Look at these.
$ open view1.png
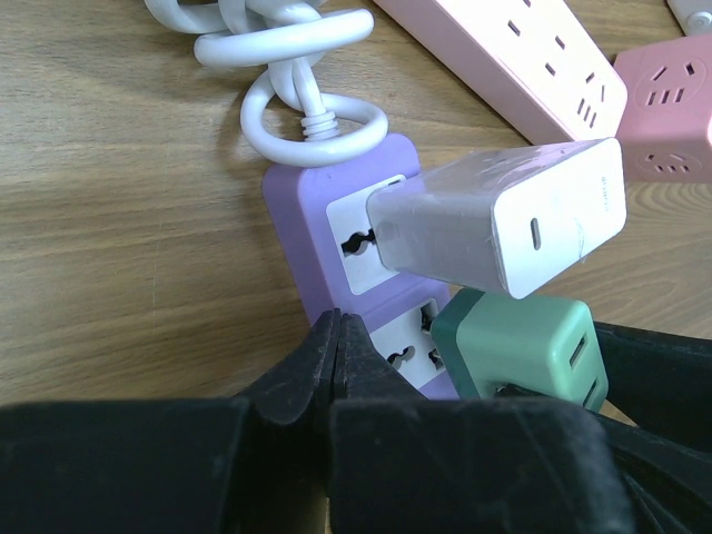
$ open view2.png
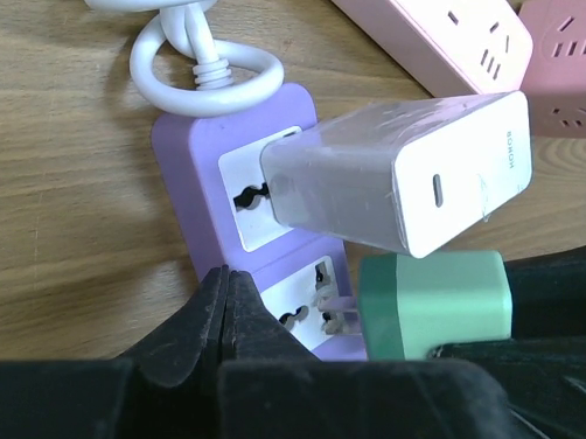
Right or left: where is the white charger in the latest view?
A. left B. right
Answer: B.
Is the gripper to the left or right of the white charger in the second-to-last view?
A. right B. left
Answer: B.
